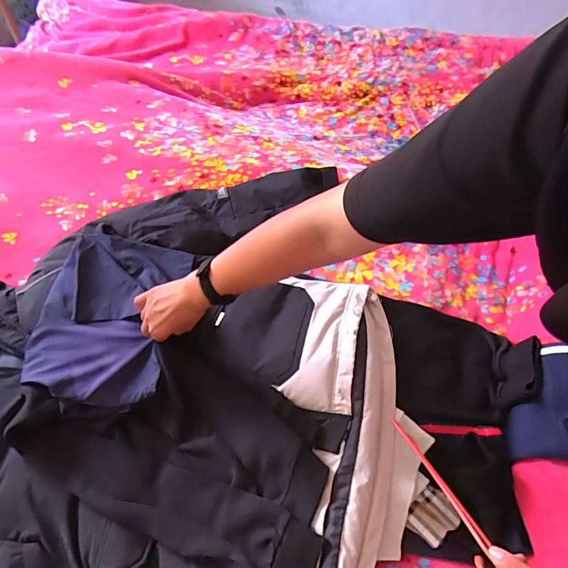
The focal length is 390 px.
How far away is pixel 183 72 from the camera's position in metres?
1.197

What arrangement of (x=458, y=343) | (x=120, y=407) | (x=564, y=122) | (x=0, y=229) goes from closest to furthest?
(x=564, y=122), (x=120, y=407), (x=458, y=343), (x=0, y=229)

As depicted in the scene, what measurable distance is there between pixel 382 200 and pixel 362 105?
101.8 cm

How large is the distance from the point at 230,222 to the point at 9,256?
468 millimetres

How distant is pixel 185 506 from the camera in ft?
1.824

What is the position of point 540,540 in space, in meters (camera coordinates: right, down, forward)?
(0.348, 0.347, 0.532)

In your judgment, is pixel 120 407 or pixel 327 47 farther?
pixel 327 47

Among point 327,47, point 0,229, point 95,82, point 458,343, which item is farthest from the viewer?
point 327,47

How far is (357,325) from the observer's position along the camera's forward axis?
663mm

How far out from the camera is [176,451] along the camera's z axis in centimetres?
60.0

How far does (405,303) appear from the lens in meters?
0.745

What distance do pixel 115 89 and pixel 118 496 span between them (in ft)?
3.243

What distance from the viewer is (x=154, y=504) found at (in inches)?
22.00

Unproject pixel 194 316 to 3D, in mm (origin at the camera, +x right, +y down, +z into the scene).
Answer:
(-126, 46, 551)

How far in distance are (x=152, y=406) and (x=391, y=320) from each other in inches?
17.14

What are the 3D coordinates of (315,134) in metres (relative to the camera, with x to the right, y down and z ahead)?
(0.091, -0.434, 1.134)

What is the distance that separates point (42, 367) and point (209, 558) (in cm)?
38.6

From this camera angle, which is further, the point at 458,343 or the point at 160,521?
the point at 458,343

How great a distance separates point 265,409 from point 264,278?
0.810 ft

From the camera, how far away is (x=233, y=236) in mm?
793

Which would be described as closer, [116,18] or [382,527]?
[382,527]

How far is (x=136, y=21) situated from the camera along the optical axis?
4.366ft

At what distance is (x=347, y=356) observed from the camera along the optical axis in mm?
632
